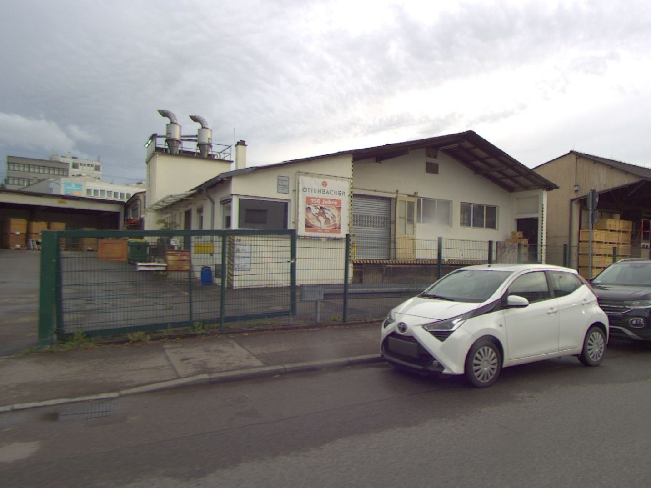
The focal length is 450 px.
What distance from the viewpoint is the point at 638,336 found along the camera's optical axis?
8.37 metres

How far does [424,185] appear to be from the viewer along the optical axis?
22087 millimetres

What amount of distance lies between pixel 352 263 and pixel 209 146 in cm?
1732

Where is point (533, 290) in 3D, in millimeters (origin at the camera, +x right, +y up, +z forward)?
(2971, -632, 6278)

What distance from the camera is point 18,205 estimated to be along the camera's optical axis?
1757 inches

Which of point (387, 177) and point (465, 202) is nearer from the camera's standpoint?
point (387, 177)

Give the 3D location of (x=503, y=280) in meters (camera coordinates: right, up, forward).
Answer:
(2.34, -0.46, 5.82)

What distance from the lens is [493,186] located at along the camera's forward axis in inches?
967

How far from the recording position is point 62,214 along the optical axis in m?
47.5

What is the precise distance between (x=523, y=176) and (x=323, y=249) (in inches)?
510

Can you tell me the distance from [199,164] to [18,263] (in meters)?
11.2

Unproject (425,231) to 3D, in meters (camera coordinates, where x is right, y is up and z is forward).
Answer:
(5.01, 0.62, 22.15)

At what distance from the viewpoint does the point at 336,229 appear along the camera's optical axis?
17.1 metres

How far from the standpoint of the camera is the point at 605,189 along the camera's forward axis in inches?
1109

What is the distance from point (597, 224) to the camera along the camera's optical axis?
2647 cm

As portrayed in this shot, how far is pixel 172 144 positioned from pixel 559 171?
24.4 m

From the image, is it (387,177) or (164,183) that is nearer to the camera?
(387,177)

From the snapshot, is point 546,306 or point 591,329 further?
point 591,329

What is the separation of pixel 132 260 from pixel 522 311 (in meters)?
5.75

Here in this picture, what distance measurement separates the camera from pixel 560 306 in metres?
6.16

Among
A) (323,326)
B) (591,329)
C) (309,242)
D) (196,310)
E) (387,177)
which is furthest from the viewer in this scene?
(387,177)

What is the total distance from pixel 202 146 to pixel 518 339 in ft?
91.9

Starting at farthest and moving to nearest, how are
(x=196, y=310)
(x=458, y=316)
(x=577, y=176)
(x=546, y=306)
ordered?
1. (x=577, y=176)
2. (x=196, y=310)
3. (x=546, y=306)
4. (x=458, y=316)
